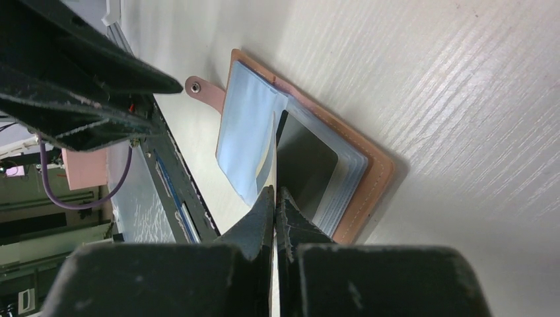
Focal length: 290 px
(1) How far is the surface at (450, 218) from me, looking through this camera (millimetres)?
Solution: Maybe 115 mm.
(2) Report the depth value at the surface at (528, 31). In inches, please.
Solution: I'd estimate 3.6 in.
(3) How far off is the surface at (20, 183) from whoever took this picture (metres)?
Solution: About 4.701 m.
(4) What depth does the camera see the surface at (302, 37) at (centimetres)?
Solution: I'd say 17.1 cm.
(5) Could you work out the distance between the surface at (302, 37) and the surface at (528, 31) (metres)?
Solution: I get 0.108 m.
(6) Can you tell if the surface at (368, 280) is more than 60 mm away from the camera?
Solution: no
